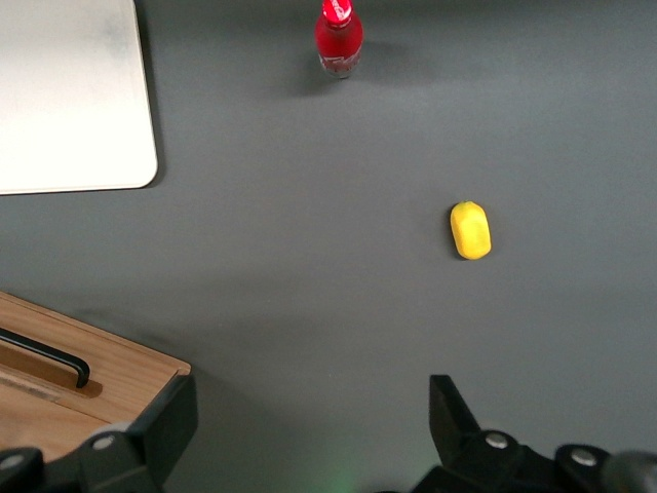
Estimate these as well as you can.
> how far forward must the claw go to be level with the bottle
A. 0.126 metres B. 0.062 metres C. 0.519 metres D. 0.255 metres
D
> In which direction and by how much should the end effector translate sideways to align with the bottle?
0.014 metres to the right
